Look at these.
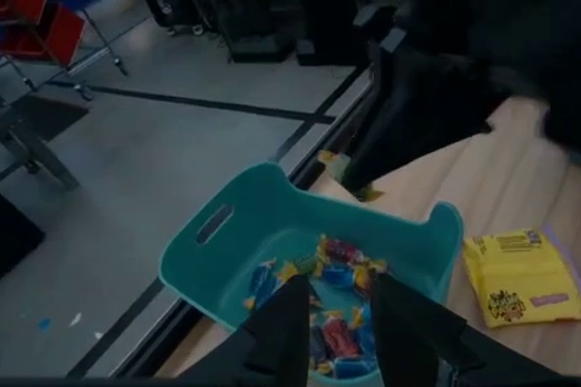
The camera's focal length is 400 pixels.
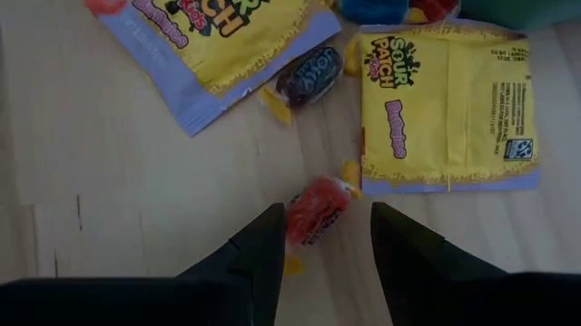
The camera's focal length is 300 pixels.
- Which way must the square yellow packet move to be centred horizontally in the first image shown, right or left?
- left
